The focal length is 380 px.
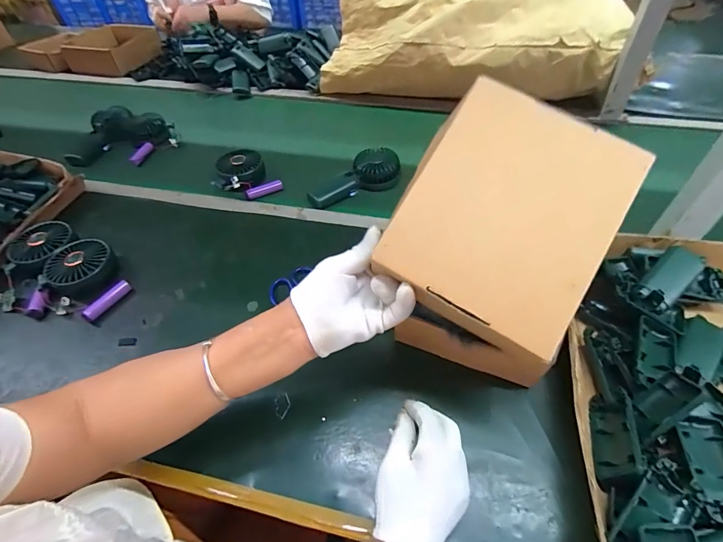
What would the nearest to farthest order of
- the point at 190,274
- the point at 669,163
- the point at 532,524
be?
the point at 532,524 → the point at 190,274 → the point at 669,163

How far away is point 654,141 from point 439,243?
29.58 inches

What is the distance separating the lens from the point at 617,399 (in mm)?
398

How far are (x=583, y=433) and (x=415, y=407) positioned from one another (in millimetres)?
164

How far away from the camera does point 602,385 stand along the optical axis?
417mm

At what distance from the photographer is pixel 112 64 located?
3.369 feet

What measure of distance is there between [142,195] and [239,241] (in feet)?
0.759

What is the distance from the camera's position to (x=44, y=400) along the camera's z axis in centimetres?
33.0

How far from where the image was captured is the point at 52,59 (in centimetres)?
104.8

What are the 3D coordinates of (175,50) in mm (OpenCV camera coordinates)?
(-514, -609, 1043)

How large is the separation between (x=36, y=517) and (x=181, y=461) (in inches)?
6.39

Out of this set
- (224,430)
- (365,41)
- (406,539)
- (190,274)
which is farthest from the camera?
(365,41)

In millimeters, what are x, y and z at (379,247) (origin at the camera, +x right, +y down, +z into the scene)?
(16, -21, 333)

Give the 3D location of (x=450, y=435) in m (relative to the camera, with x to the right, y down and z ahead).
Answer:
(0.084, 0.156, 0.358)

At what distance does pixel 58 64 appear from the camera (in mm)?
1052

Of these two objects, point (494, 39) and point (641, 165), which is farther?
point (494, 39)

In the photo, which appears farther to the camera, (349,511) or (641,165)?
(349,511)

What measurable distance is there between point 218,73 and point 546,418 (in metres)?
1.025

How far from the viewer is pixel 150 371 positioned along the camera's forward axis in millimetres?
350

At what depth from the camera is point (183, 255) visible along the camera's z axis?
611 mm

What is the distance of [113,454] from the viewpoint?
337mm

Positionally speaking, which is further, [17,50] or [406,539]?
[17,50]

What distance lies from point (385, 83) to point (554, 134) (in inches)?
25.27
